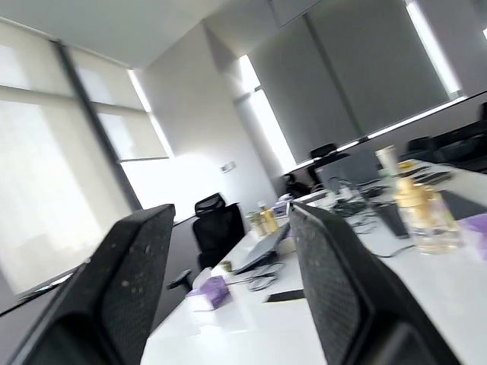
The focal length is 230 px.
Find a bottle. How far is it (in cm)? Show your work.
Position in the image: (427, 217)
Opposite edges: (407, 178), (444, 252)
Span in the image = sqrt((444 - 407)^2 + (252 - 178)^2) = 83 px
Physical span: about 18.8 cm
Depth = focal length * physical span / span in the image = 230 * 18.8 / 83 = 52.1 cm
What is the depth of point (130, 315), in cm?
6.7
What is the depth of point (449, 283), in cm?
43.9
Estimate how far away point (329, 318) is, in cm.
6.8
